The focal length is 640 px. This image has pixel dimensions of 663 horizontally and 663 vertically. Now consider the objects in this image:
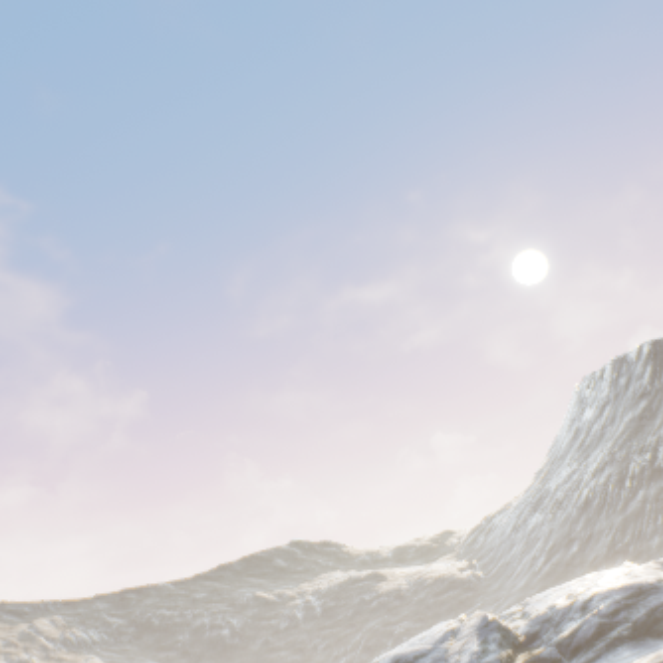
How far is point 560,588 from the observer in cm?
4181

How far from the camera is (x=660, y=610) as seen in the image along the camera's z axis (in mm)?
34495

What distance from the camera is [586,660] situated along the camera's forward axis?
1264 inches

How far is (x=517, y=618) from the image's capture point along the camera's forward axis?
40437 millimetres

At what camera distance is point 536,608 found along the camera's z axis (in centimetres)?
4007

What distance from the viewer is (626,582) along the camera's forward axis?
3751 cm

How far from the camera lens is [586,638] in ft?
111
